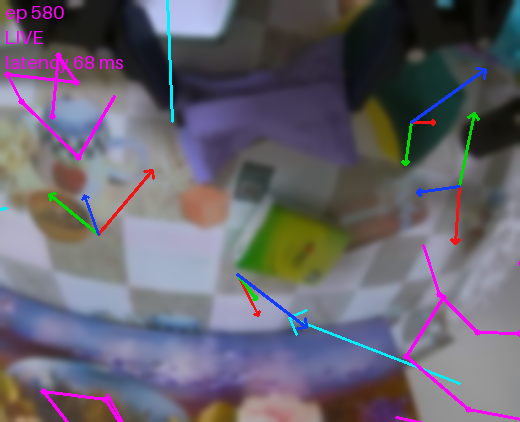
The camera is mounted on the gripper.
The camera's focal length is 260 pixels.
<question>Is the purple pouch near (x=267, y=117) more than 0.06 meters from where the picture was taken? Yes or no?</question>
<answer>Yes</answer>
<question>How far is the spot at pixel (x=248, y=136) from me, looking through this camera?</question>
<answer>Approximately 0.120 meters</answer>
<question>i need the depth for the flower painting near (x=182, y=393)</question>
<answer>Approximately 0.168 meters</answer>
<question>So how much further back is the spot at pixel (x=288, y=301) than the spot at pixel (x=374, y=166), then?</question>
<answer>Approximately 0.047 meters</answer>
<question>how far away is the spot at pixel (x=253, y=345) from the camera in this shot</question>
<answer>Approximately 0.218 meters</answer>
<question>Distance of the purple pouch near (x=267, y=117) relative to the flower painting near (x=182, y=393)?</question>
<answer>Approximately 0.211 meters</answer>
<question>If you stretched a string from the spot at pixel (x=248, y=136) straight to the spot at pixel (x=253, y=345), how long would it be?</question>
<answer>Approximately 0.188 meters</answer>
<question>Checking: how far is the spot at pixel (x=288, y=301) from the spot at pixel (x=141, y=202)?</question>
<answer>Approximately 0.143 meters</answer>
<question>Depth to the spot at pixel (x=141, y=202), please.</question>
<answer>Approximately 0.146 meters</answer>
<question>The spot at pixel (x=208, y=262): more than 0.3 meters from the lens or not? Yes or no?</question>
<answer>No</answer>
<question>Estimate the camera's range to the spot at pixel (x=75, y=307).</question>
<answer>Approximately 0.179 meters</answer>
